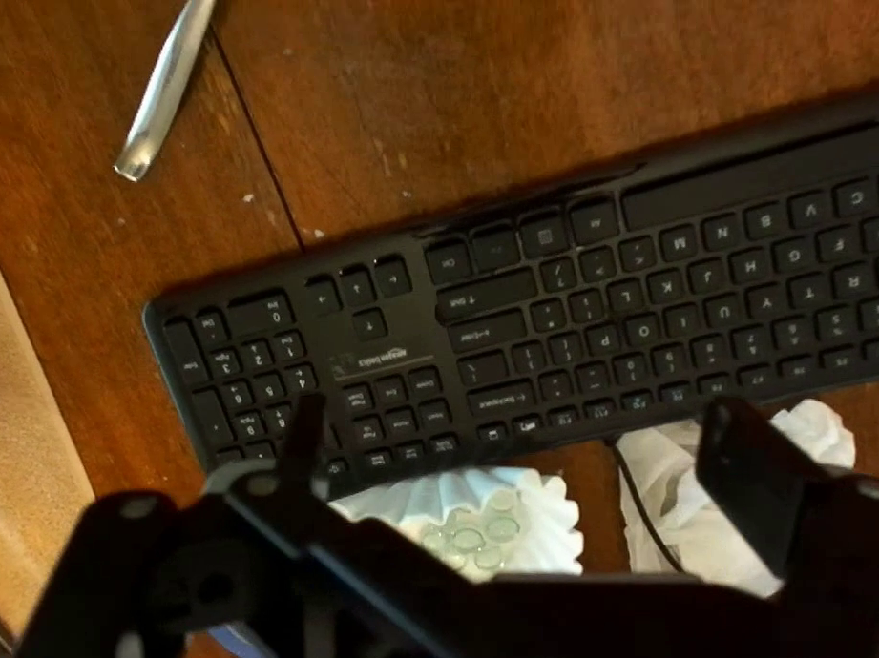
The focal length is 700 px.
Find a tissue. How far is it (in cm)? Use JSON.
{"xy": [712, 551], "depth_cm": 39.4}
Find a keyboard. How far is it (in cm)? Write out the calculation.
Pixel: (750, 265)
Edge pixels: (562, 183), (633, 428)
Span in the image = √((633 - 562)² + (428 - 183)²) = 255 px
Physical span ≈ 13.2 cm
Distance = focal length · physical span / span in the image = 700 · 13.2 / 255 = 36.2 cm
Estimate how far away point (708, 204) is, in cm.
32.5
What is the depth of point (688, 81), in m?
0.319
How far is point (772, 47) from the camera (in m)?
0.310
